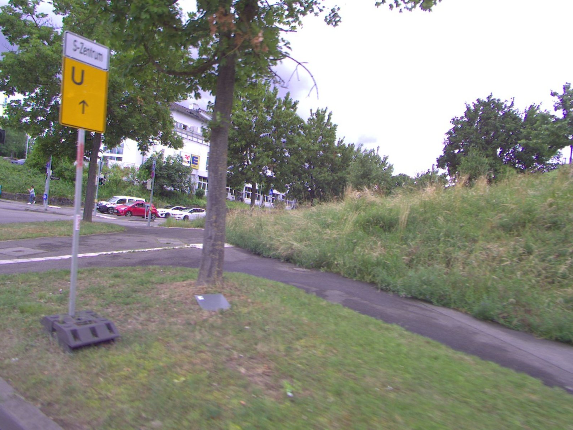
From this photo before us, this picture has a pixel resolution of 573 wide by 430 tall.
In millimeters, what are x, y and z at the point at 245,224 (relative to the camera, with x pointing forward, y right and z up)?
(13689, -1585, -344)

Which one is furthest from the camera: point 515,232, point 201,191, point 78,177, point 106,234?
point 201,191

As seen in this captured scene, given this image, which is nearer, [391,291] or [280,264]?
[391,291]

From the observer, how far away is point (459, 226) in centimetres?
1033

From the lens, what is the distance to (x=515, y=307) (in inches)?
250

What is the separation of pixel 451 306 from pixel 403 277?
152 cm

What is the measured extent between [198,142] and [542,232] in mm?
51538

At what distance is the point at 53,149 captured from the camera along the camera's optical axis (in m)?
15.2

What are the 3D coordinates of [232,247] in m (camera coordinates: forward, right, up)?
(12.58, -1.95, -1.11)

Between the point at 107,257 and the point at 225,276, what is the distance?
10.9 ft

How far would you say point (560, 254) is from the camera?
791cm

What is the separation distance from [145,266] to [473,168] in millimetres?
26014

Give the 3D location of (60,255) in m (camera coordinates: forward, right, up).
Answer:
(7.94, -5.22, -0.89)

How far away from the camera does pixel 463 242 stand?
9.30 meters

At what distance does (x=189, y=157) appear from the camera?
53.7m

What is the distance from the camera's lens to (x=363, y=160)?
2095cm

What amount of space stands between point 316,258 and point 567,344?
5.64 m

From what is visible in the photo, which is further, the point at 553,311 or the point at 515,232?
the point at 515,232

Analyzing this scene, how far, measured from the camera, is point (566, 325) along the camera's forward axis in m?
5.30

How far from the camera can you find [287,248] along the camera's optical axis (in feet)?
35.4

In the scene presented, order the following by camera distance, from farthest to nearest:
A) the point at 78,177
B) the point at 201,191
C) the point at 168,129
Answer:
the point at 201,191, the point at 78,177, the point at 168,129

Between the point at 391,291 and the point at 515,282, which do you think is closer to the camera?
the point at 515,282

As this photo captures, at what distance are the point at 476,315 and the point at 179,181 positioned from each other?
41.7m
